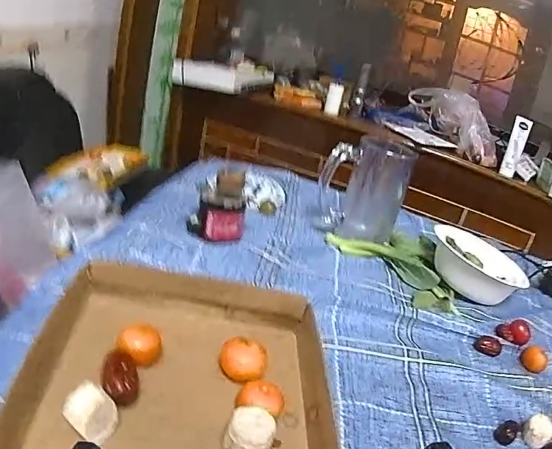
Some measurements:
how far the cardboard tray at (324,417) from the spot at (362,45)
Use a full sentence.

The distance of the cardboard tray at (324,417) from the spot at (362,45) is about 1.198 metres.

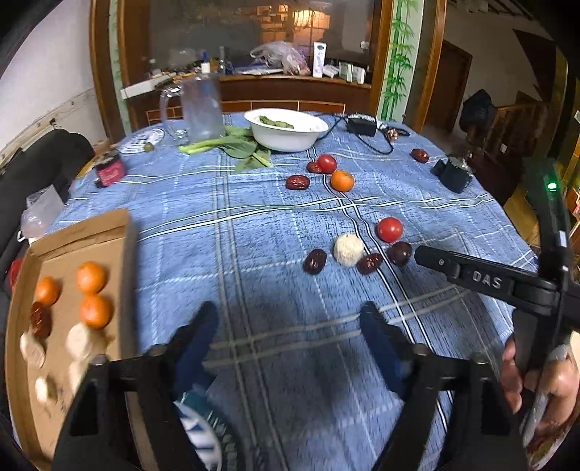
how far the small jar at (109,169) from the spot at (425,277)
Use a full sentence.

The distance of the small jar at (109,169) from the spot at (425,277) is about 0.504 metres.

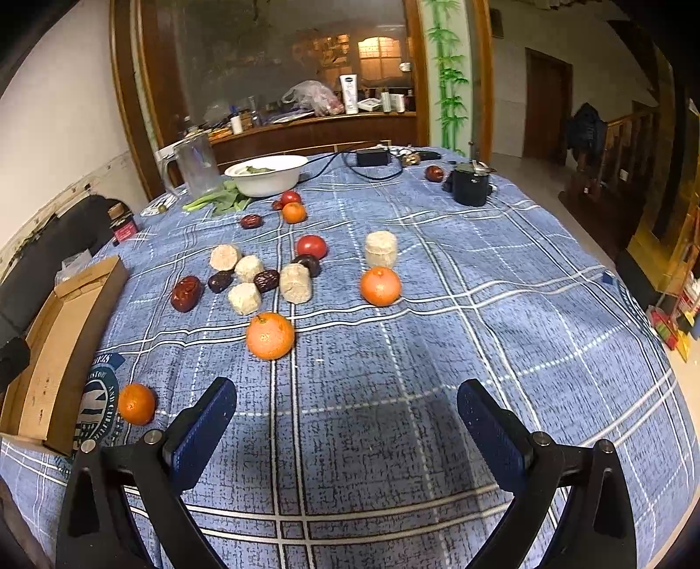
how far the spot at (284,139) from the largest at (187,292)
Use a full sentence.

The distance of the spot at (284,139) from the largest at (187,292) is about 0.875 metres.

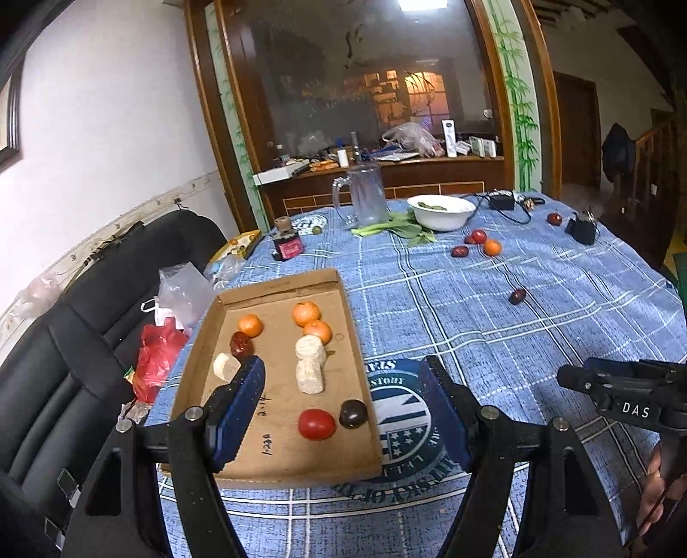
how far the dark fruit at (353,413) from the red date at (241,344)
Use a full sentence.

The distance of the dark fruit at (353,413) from the red date at (241,344) is about 0.170 metres.

